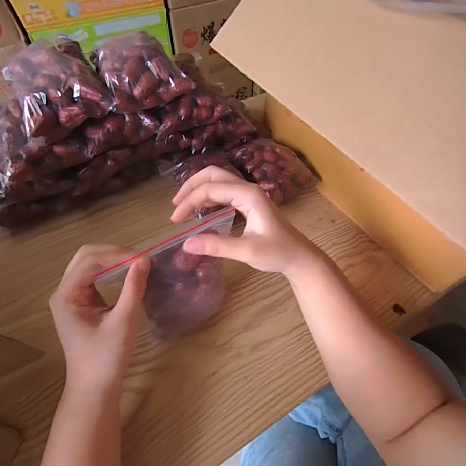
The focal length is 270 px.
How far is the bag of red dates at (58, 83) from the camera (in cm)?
35.4
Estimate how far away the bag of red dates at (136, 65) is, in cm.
37.2
